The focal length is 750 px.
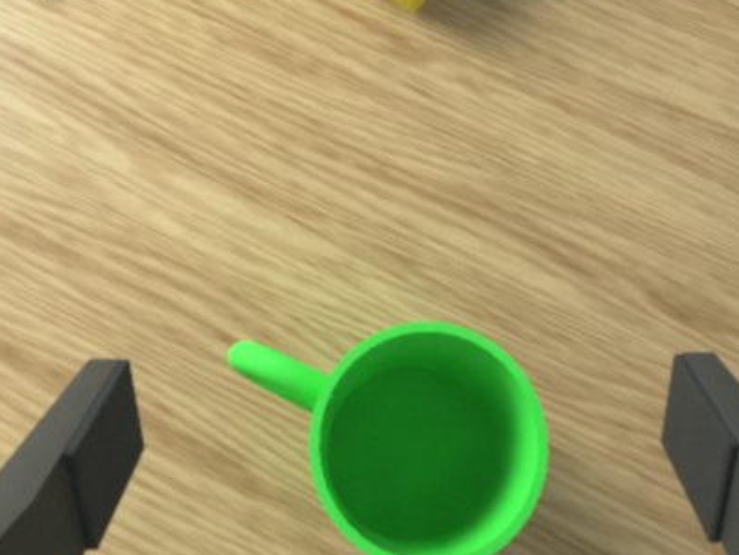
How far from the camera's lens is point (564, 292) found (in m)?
0.318

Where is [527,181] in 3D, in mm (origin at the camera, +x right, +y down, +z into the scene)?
(71, -43, 331)

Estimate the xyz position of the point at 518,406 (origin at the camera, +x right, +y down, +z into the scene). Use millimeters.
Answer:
(48, 41, 239)

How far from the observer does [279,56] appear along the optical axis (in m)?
0.344

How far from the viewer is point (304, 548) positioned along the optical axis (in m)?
0.291

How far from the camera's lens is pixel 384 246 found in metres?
0.321

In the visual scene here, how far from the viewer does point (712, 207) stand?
0.330 meters

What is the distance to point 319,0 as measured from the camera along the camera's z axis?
352mm

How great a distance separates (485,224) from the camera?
325 mm

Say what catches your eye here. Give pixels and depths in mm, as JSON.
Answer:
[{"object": "mug", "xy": [417, 441], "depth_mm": 297}]

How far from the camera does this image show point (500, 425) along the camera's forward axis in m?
0.275
